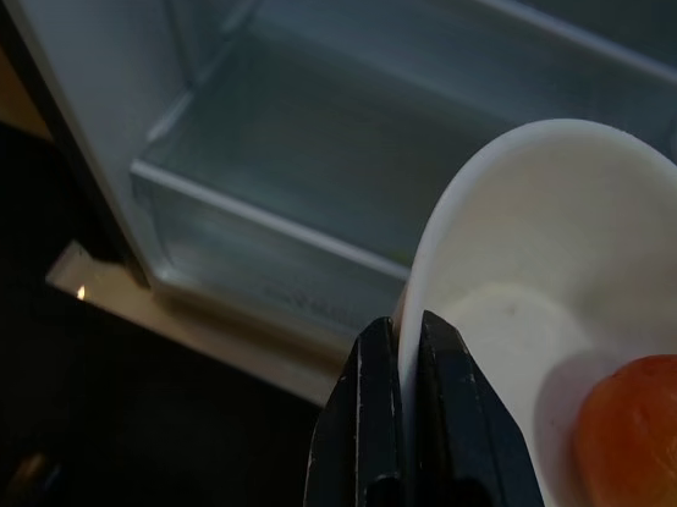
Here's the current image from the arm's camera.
* **line length the tomato located at <659, 447> to the point at <260, 233>:** 0.416 m
* **the tomato located at <659, 447>-to-point at <551, 220> depth gap:** 0.029 m
* **the point at <139, 25> depth from viewpoint:** 0.393 m
* **which nearer the point at <260, 233> or the point at <632, 503>:** The point at <632, 503>
* **the point at <139, 130> distance to camera:** 0.458 m
* **Euclidean distance the point at <148, 139> to the point at <163, 174>:** 0.048 m
* **the point at <163, 174> depth from viewpoint:** 0.462 m
